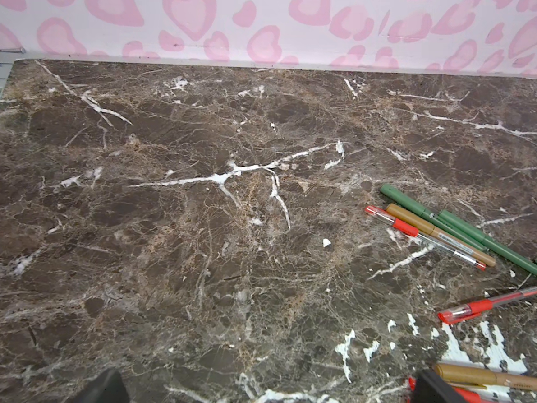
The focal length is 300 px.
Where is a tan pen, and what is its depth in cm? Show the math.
Position in the image: (395, 210)
Edges: (387, 206), (495, 265)
Apparent size = √((495 - 387)² + (265 - 206)²) = 123 px
Actual size ≈ 14.0 cm
Depth = focal length · actual size / apparent size = 300 · 14.0 / 123 = 34.1 cm
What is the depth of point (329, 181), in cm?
38.8
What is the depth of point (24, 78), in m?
0.39
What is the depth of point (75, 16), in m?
0.41
